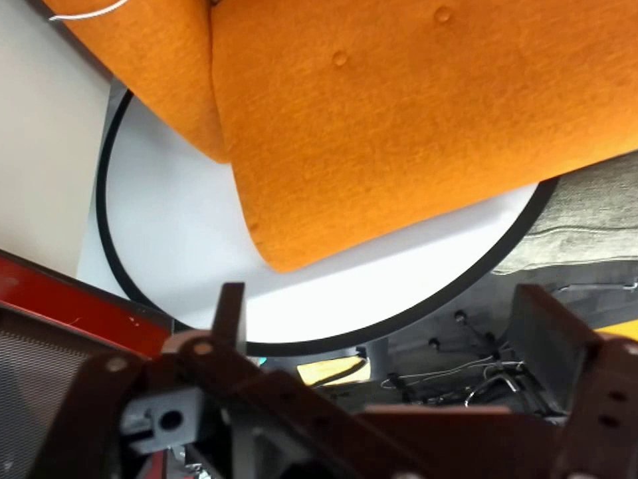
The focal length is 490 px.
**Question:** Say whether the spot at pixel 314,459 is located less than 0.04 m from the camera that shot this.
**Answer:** no

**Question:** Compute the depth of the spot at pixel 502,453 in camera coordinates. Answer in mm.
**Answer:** 87 mm

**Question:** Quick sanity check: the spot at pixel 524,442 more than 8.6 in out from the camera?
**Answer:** no

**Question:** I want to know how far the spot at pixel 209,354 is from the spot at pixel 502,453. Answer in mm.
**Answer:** 63 mm

